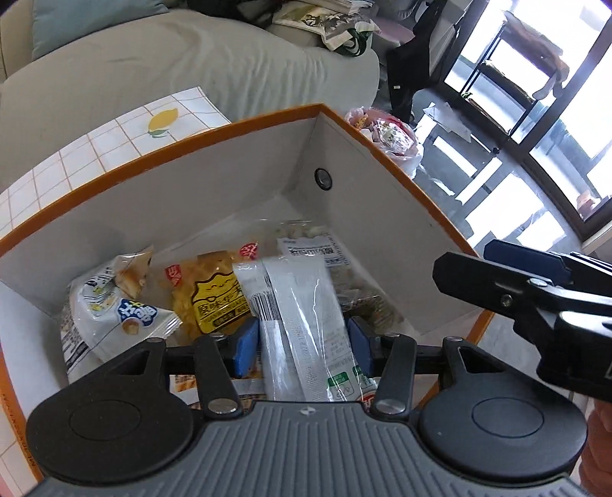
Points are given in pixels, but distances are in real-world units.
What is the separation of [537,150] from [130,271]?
2.19 meters

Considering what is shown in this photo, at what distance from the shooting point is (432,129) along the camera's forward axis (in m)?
1.45

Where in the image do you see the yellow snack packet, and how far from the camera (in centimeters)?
(214, 301), 19.0 centimeters

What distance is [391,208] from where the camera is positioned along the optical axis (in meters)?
0.23

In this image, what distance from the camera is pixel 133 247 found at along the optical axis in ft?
0.67

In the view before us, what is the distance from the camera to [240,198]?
259 mm

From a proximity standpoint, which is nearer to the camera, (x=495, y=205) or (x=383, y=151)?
(x=383, y=151)

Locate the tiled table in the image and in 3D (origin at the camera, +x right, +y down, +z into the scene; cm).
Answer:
(95, 153), at (-28.0, -13.4, 28.1)

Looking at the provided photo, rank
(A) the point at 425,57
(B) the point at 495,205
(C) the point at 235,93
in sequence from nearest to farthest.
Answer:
1. (C) the point at 235,93
2. (A) the point at 425,57
3. (B) the point at 495,205

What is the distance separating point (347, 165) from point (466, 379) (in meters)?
0.21

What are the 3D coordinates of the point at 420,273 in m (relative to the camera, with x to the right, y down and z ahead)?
(0.097, 0.016, 0.231)

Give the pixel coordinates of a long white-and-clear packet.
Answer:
[306, 317]

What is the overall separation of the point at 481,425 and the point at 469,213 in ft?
4.65

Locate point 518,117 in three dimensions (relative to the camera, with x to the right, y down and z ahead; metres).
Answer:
(1.353, -0.883, 1.291)

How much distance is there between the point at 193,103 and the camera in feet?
1.21

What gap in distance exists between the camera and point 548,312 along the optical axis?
0.203ft

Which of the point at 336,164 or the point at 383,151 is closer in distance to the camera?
the point at 336,164

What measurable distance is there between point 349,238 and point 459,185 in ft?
4.33

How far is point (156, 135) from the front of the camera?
1.040 ft

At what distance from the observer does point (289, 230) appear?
27.2 cm
